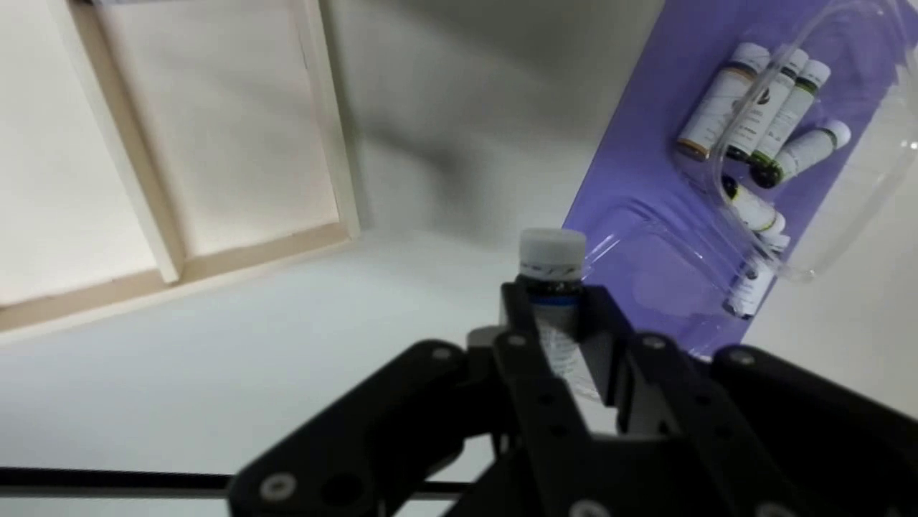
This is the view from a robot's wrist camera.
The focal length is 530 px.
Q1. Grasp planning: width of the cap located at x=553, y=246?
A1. 0.021 m

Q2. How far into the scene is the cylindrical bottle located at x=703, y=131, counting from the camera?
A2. 0.353 m

